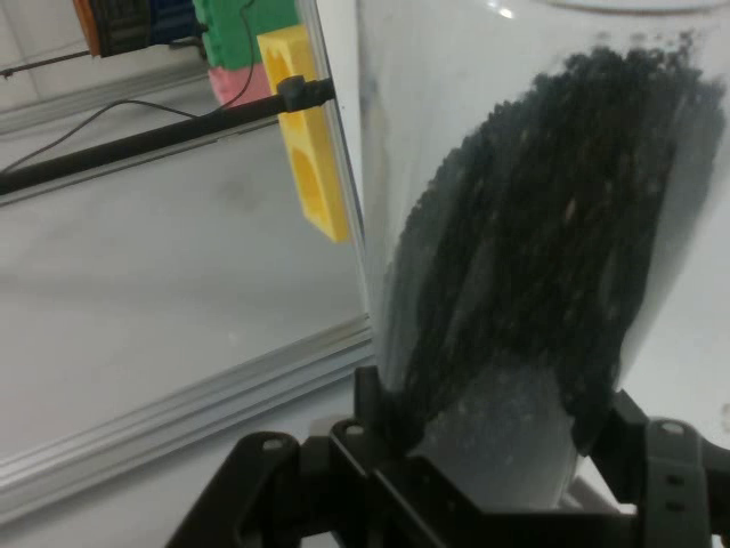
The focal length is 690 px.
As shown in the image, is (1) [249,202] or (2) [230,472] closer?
(2) [230,472]

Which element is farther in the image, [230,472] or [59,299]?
[59,299]

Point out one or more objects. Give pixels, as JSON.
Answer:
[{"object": "jar", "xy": [536, 227]}]

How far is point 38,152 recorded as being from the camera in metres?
2.574

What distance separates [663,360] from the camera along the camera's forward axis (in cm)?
41.2

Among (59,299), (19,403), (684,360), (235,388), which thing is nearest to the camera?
(684,360)

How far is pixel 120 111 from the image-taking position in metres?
2.934

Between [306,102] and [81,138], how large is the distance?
2.151 metres

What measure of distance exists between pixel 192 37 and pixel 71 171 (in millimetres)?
2346

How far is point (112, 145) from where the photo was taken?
73.8 centimetres

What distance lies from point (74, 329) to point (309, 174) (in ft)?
1.892

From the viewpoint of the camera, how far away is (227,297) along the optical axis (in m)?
1.342

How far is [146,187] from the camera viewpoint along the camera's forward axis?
1.893 m

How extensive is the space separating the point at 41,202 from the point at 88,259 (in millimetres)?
439

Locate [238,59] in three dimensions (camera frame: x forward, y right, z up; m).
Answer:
(2.290, -0.418, 0.705)

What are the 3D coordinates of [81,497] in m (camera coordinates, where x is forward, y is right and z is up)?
(0.928, -0.378, -0.299)

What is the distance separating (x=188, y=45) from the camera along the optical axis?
3353 millimetres

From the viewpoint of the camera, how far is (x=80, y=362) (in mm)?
1216
